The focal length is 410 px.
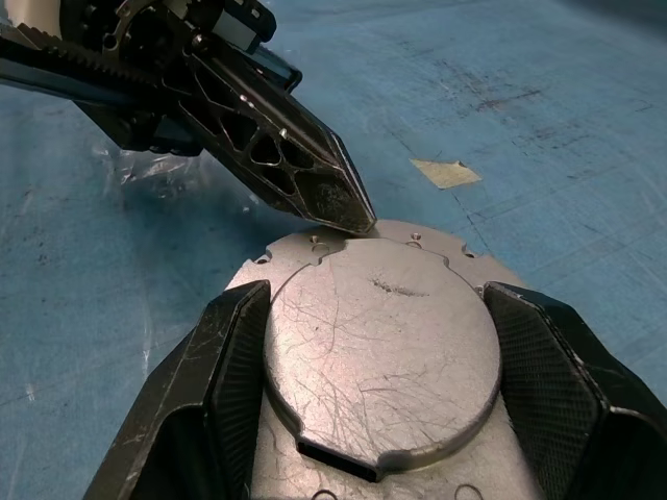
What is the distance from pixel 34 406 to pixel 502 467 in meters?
0.128

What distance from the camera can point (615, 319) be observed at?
0.151 m

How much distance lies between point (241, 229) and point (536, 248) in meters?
0.126

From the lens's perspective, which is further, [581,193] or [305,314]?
[581,193]

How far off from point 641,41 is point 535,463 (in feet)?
1.291

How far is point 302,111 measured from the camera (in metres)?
0.116

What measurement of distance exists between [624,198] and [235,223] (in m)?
0.186

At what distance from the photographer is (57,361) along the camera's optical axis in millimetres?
131

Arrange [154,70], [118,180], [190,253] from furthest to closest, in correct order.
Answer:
[118,180], [190,253], [154,70]

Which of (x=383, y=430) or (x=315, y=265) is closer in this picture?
(x=383, y=430)

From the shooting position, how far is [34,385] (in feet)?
0.411

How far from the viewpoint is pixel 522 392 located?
0.082 meters

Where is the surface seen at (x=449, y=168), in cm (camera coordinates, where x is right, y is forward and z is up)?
(6.2, 21.1, 4.3)

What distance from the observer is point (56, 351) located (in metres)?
0.134

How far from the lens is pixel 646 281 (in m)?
0.163

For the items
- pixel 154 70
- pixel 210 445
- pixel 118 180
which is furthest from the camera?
pixel 118 180

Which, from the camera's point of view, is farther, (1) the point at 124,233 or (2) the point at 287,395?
(1) the point at 124,233

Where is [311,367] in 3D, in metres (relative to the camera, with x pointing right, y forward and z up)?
(-0.004, 0.085, -0.024)

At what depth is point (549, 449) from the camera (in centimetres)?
7.2

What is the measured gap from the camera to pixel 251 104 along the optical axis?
11.1 centimetres

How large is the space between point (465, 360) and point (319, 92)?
220 mm

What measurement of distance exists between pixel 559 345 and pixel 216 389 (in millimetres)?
59

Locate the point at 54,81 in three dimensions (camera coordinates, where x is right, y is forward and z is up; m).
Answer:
(-0.067, 0.100, 0.042)
